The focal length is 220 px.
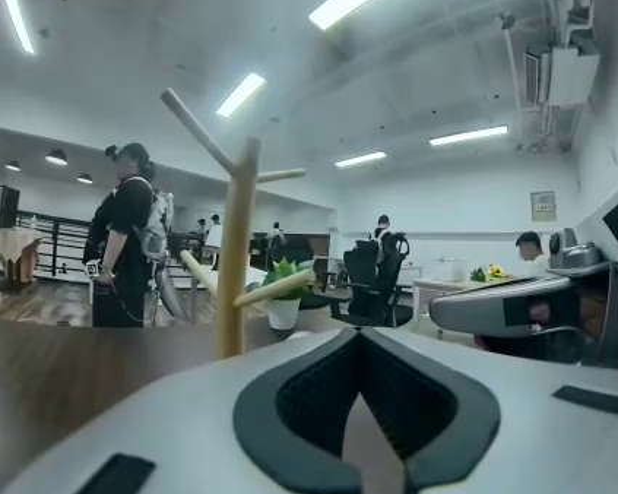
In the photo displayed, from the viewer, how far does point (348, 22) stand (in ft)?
5.737

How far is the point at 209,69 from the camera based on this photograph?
2.807 meters

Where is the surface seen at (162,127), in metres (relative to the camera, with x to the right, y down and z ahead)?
(-2.680, -2.001, 3.356)

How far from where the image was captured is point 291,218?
6997 mm

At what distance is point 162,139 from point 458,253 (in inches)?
234.53

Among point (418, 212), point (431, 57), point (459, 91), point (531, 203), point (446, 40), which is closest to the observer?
point (446, 40)

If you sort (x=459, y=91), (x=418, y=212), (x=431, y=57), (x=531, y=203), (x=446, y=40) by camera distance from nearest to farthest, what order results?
(x=446, y=40), (x=431, y=57), (x=459, y=91), (x=531, y=203), (x=418, y=212)

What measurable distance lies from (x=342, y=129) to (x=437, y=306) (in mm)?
4612

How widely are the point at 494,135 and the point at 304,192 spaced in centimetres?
444.3

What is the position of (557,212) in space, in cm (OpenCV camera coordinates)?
(432.3, -49.0, 236.7)

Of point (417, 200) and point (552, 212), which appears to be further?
point (417, 200)

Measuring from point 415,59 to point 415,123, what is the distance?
4.837 feet

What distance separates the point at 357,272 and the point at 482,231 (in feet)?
10.389

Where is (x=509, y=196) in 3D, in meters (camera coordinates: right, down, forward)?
(3.700, -0.878, 3.003)

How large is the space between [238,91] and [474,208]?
4451mm

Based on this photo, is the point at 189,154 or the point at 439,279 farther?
the point at 189,154

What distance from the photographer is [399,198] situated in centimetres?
469.6

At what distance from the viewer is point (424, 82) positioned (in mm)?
2348

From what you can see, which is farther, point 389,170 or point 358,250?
point 389,170

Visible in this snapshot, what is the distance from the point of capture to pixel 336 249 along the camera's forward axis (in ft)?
19.797

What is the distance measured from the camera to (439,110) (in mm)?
2818

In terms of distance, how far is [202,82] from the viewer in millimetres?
3105

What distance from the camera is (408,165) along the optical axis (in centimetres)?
453.3
